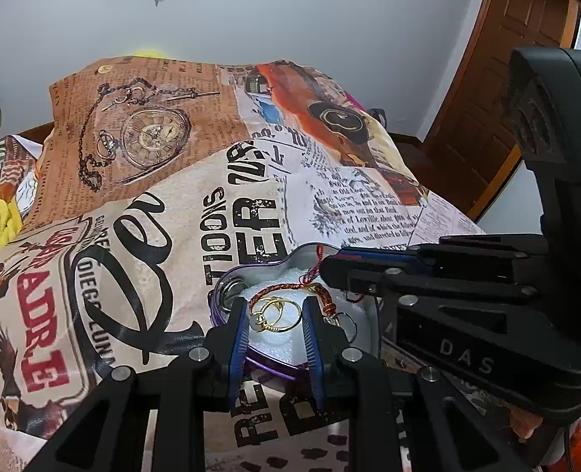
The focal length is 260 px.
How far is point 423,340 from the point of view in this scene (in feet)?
0.221

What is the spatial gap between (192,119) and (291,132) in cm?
17.8

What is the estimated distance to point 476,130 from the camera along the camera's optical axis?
1.426 metres

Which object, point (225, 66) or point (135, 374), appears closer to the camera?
point (135, 374)

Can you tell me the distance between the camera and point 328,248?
0.602 ft

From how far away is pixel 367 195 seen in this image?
28.0 cm

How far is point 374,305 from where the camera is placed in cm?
15.2

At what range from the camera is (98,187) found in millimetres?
321

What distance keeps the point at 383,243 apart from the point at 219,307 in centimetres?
16.7

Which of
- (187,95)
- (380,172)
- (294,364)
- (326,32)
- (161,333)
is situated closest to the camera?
(294,364)

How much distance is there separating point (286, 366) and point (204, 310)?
7.4cm

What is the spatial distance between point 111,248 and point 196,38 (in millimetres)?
1251

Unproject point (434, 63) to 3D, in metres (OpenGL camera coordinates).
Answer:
(1.113, 1.303, -1.434)

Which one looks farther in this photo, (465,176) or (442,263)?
(465,176)

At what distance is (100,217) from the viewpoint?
0.272 meters

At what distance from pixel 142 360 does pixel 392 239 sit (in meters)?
0.240

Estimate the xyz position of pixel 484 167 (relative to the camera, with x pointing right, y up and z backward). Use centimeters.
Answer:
(138.4, 48.4, -142.8)

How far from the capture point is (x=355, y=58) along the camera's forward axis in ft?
4.226

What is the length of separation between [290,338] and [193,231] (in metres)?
0.119

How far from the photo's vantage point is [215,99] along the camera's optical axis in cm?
42.9

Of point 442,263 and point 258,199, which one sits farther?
point 258,199

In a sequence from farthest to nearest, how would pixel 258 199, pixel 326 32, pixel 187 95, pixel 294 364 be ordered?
pixel 326 32, pixel 187 95, pixel 258 199, pixel 294 364

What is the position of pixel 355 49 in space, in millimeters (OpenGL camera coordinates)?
(402, 1117, -1237)
